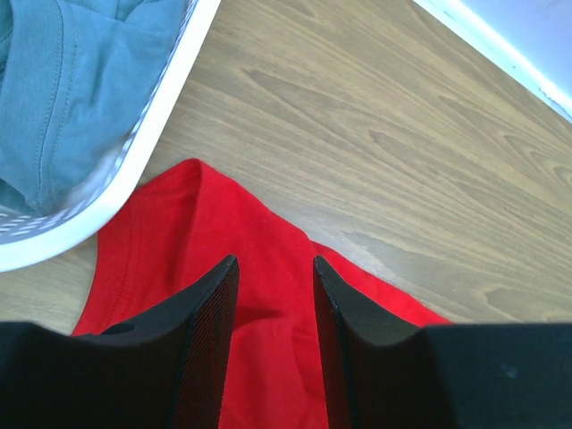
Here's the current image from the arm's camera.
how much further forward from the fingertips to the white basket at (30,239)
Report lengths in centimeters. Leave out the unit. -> 0.9
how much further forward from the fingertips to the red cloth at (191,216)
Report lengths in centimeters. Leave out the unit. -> 8.1
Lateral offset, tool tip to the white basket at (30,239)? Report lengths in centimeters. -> left by 10.6
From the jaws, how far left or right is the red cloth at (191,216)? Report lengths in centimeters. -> left by 6.3
